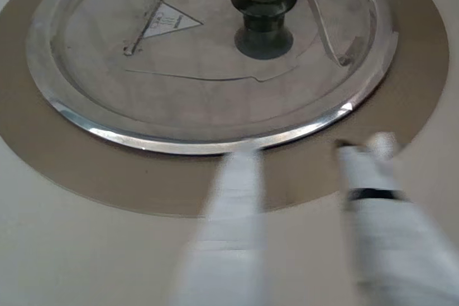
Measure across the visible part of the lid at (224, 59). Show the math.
Real size: about 22.9 cm
Edges: (27, 59), (392, 59)
Apparent size = 392 - 27 = 365 px
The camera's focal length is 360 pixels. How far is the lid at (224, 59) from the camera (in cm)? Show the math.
Depth = focal length * real size / apparent size = 360 * 22.9 / 365 = 22.6 cm
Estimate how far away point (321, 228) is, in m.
0.167
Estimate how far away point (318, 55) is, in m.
0.231
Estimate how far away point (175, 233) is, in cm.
16.6
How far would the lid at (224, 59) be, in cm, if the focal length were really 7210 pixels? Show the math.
Depth = focal length * real size / apparent size = 7210 * 22.9 / 365 = 452.4 cm
